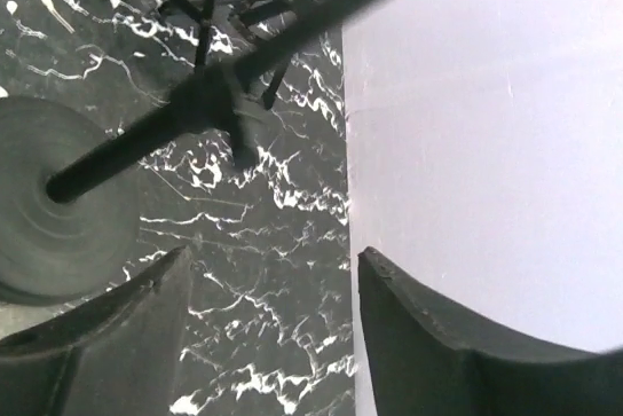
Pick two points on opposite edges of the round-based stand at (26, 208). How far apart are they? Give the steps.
Physical size ≈ 10.6 cm
Edge pixels: (26, 97), (26, 304)
Size in the image = 304 − 97 = 207 px
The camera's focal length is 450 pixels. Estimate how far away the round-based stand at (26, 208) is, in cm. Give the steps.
Depth = focal length × physical size / size in the image = 450 × 10.6 / 207 = 23.0 cm
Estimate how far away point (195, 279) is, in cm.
36.2
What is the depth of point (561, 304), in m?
0.527
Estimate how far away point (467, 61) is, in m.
0.637
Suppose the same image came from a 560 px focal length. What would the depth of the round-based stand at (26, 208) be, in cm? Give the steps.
Depth = focal length × physical size / size in the image = 560 × 10.6 / 207 = 28.7 cm
